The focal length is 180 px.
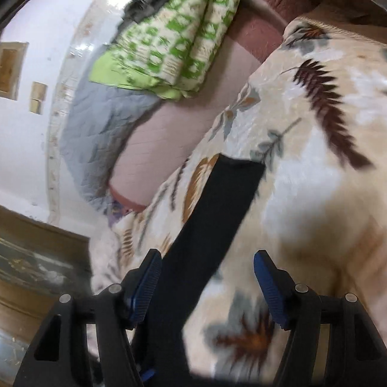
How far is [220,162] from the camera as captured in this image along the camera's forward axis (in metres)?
0.313

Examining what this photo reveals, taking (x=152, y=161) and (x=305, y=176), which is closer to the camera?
(x=305, y=176)

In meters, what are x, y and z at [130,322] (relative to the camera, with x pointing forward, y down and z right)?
(0.060, 0.053, -0.028)

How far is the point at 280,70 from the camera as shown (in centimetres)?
24.6

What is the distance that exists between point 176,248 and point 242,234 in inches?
6.61

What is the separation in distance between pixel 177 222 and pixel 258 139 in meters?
0.238

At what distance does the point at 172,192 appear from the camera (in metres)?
0.472

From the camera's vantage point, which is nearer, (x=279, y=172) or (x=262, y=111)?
(x=279, y=172)

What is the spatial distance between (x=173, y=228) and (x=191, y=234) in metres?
0.087

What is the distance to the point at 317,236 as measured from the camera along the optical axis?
0.134m

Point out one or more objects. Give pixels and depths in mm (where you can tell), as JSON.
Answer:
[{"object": "grey quilt", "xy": [103, 119], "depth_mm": 433}, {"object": "pink sheet", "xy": [168, 134], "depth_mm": 466}, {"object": "folded green-and-white patterned cloth", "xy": [168, 45]}]

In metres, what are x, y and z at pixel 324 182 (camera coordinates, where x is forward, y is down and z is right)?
(0.143, -0.012, 0.125)

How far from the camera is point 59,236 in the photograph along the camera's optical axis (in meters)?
1.150

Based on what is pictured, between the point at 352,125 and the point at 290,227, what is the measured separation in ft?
0.425

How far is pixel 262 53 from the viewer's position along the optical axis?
0.299 m

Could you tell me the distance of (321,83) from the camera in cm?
16.6

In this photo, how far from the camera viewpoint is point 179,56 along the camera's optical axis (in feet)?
0.874

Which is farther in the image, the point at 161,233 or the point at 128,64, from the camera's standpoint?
the point at 161,233
